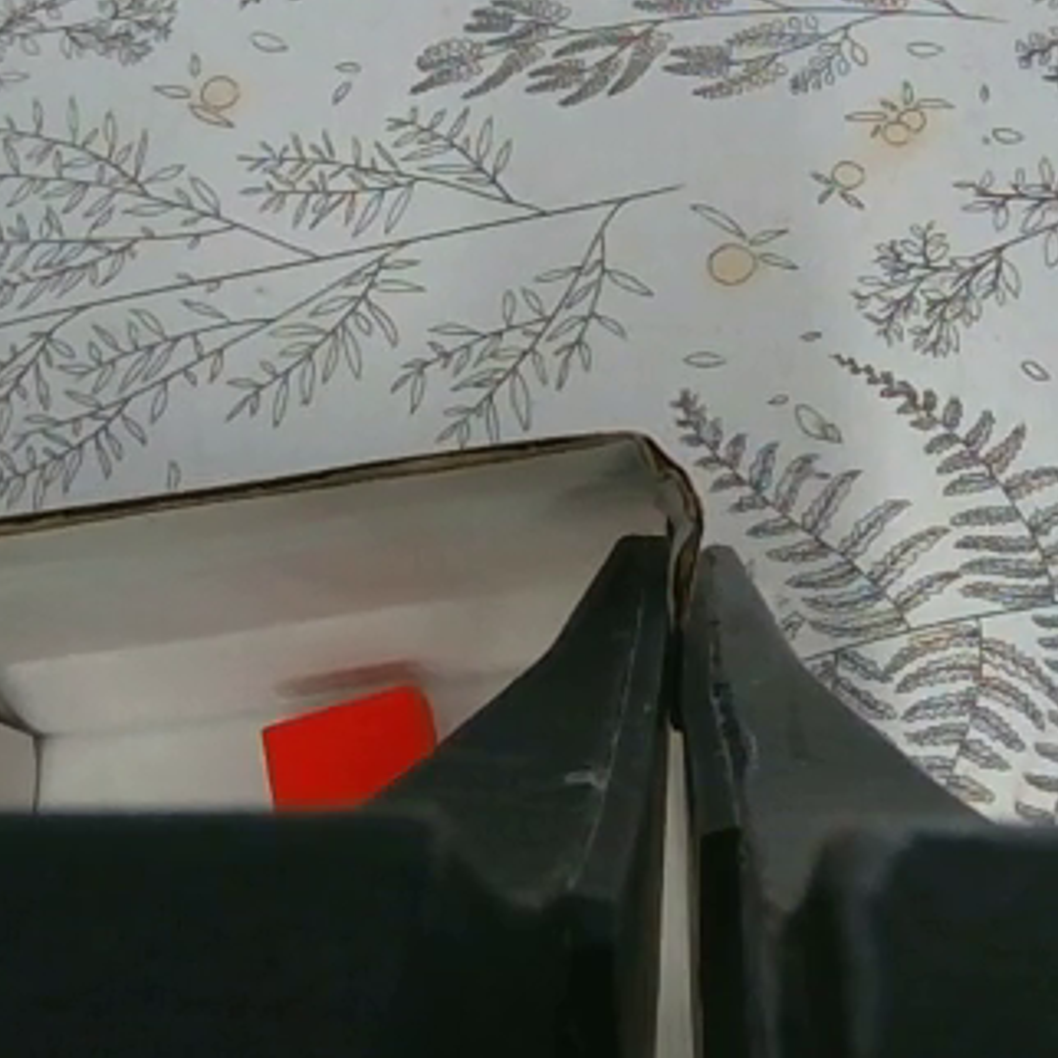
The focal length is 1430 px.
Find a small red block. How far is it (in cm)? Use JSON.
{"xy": [346, 750], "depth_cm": 22.4}
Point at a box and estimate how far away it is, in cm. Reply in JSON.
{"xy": [37, 701], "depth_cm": 21.7}
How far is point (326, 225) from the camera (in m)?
0.267
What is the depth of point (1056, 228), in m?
0.258
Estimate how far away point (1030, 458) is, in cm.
24.5
